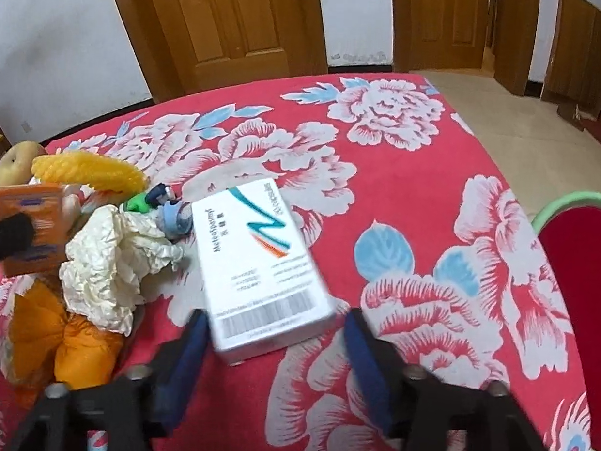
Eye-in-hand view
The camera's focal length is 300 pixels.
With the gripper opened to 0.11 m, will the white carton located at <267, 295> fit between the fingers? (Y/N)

Y

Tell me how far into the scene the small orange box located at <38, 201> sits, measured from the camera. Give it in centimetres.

12.1 cm

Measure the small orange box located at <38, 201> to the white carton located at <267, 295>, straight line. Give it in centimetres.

13.1 cm

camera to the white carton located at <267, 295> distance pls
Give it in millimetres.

120 mm

